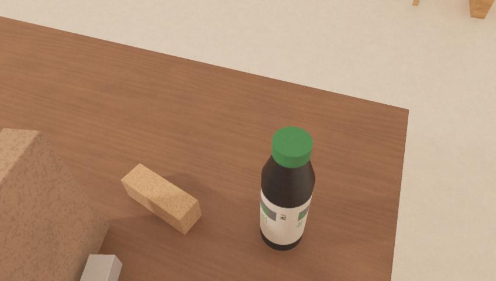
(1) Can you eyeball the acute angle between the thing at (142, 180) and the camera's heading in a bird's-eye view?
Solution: 54 degrees
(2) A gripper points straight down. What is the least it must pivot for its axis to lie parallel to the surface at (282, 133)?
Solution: 90 degrees
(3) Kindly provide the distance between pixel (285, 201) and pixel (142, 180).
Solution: 7 in
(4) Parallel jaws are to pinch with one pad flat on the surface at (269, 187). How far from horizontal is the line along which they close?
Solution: 17 degrees
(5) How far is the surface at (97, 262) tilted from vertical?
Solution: 90 degrees
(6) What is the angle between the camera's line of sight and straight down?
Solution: 41 degrees
